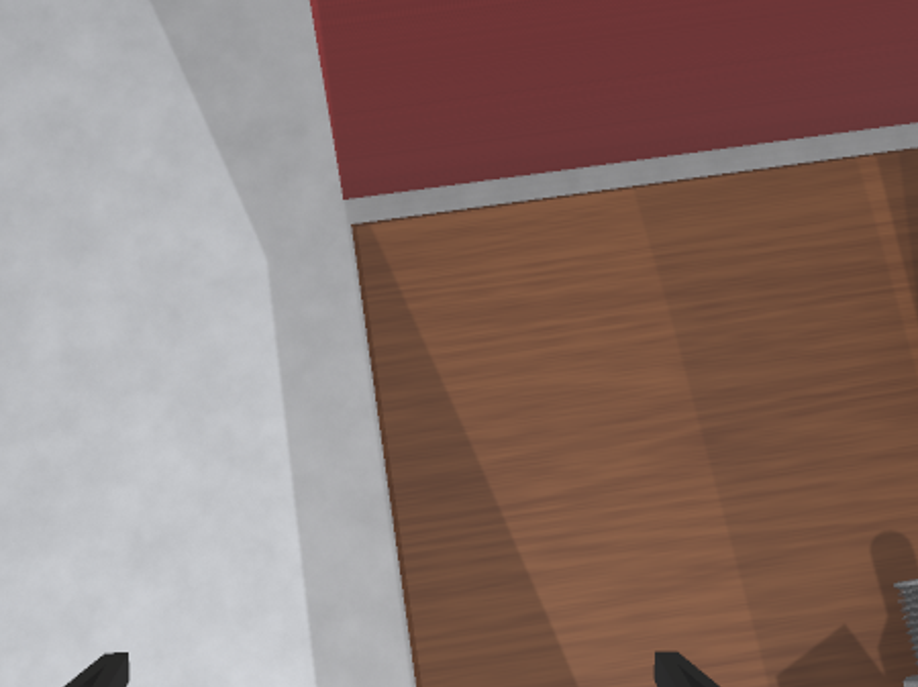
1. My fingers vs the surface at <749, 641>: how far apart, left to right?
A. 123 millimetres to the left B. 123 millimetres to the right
B. 123 millimetres to the right
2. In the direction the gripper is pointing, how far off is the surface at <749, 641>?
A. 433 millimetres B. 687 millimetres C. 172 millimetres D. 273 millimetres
C. 172 millimetres
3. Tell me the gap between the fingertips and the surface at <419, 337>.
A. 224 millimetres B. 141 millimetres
A. 224 millimetres
